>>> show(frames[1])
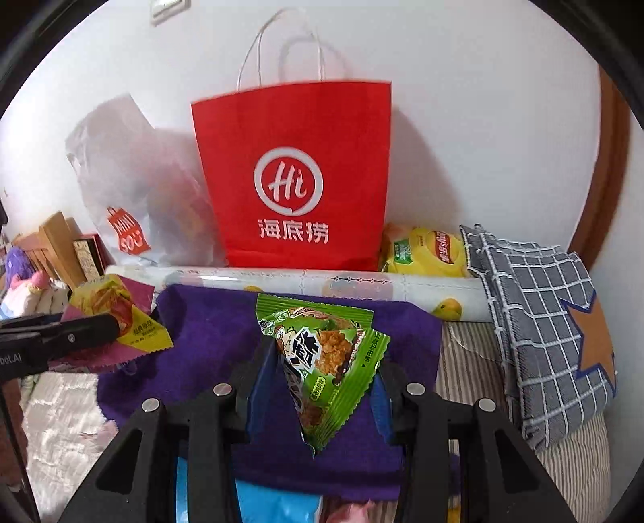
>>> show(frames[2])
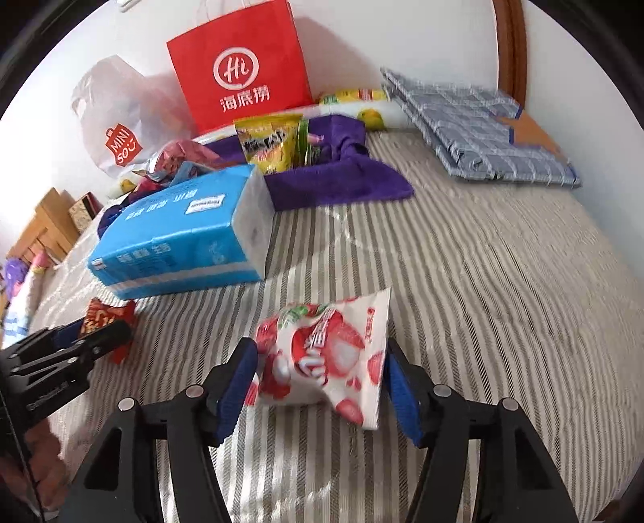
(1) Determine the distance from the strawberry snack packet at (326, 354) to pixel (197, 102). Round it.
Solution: 0.49 meters
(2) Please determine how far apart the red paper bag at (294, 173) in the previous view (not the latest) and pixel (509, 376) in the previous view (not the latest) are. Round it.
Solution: 0.33 meters
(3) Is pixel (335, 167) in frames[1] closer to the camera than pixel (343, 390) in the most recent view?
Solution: Nope
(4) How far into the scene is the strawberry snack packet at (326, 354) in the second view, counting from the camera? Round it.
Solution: 0.11 meters
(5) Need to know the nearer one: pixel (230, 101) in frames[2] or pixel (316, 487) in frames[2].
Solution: Pixel (316, 487) in frames[2]
